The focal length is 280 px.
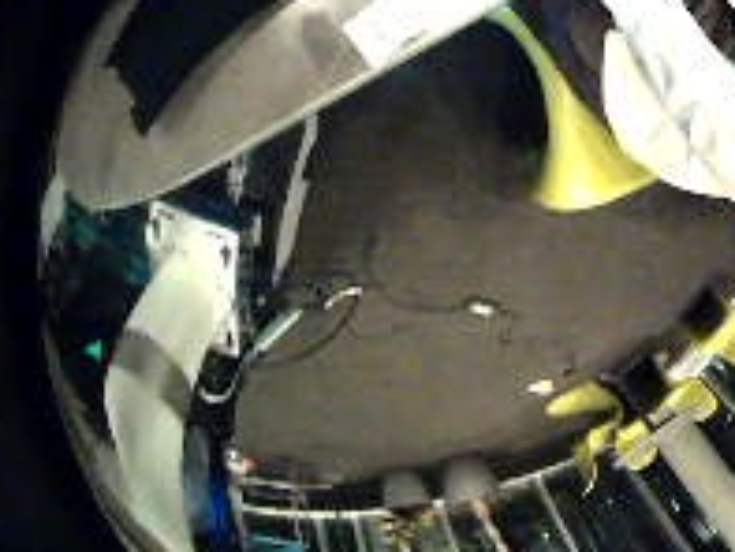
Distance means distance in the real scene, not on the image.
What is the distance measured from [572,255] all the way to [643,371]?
6.649 feet

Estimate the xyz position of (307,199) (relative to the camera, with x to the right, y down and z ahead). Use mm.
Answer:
(-212, -244, 1010)

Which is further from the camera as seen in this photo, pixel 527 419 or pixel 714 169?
pixel 527 419

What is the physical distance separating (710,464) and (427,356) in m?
3.23

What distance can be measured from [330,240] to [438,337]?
0.69 meters

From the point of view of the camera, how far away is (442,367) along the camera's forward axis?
4.985 ft

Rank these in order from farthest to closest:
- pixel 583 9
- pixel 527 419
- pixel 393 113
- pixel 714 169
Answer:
pixel 527 419, pixel 393 113, pixel 583 9, pixel 714 169

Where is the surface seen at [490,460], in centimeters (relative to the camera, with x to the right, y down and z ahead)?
(103.4, 198.5, 252.4)

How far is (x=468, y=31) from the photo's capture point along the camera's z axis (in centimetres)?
63.0

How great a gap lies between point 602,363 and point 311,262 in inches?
82.12

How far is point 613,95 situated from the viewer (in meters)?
0.25

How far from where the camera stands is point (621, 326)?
51.97 inches

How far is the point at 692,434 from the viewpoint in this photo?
4.398 feet

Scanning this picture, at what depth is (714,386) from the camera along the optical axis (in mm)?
1302

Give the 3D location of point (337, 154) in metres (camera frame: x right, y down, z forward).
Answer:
(-0.118, -0.367, 0.914)

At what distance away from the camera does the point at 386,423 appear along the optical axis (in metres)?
1.90

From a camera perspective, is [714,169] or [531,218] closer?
[714,169]

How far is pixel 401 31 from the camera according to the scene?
15.2 centimetres

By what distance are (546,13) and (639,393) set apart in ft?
10.20

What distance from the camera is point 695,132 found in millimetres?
141

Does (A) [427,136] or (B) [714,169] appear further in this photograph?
(A) [427,136]

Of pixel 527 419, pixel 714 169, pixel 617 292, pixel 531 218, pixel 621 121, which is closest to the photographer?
pixel 714 169

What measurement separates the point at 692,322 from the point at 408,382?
2290 millimetres
